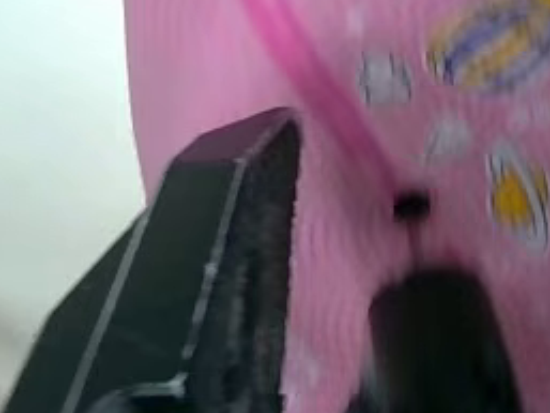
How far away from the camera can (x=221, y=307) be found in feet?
0.226

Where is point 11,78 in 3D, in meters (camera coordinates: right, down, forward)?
(-0.057, -0.029, 0.192)

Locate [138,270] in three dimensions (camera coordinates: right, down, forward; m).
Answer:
(-0.011, 0.005, 0.070)

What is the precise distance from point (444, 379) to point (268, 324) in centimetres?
2.6

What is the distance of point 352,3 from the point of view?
0.377 ft

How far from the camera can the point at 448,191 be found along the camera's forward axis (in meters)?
0.118

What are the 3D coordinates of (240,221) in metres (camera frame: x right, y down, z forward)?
(-0.003, 0.001, 0.074)

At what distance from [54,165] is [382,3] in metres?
0.105

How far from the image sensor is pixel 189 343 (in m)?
0.064

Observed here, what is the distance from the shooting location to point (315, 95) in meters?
0.118

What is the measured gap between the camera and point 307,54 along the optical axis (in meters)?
0.117

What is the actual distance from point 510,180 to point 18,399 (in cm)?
7.4

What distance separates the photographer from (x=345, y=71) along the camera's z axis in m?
0.117

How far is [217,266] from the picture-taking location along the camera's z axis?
0.069 meters

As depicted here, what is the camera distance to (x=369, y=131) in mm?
119

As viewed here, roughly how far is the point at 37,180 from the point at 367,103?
10.2 cm
